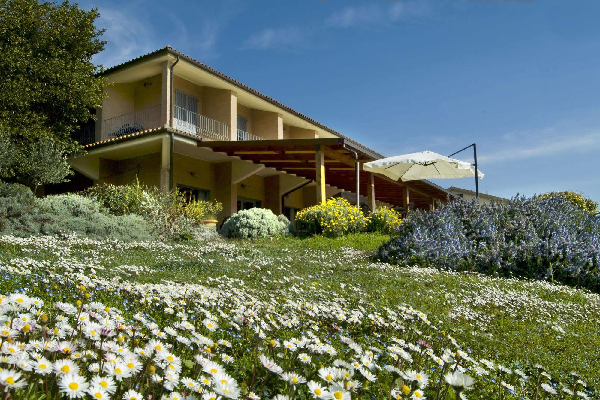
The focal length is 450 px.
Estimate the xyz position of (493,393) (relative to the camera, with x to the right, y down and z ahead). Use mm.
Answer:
(960, 958, 2234)

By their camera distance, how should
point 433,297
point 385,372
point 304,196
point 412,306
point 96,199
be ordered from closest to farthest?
point 385,372, point 412,306, point 433,297, point 96,199, point 304,196

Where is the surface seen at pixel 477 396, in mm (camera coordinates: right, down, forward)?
(845, 934, 2146)

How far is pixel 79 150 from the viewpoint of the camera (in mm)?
15070

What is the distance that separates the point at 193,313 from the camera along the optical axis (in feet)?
10.1

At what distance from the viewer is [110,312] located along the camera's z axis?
208cm

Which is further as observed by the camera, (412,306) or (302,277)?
(302,277)

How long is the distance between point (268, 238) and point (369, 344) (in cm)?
897

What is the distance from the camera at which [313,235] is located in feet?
39.4

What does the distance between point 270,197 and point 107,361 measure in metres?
18.8

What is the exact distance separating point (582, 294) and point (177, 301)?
6.27 m

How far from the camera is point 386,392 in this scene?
1.99 m

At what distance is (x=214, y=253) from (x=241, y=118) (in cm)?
1277

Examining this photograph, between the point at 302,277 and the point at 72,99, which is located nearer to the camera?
the point at 302,277

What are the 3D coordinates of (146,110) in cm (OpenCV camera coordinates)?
(-568, -329, 1667)

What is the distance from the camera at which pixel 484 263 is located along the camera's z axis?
27.0ft

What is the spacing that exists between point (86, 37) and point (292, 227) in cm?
985

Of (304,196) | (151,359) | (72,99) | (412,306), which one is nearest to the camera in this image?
(151,359)

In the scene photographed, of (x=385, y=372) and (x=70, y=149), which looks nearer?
(x=385, y=372)

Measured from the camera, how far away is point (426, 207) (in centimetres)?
3069

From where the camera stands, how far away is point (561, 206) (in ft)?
31.2

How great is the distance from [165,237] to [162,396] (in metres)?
9.65

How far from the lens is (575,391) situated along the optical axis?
2.19 meters
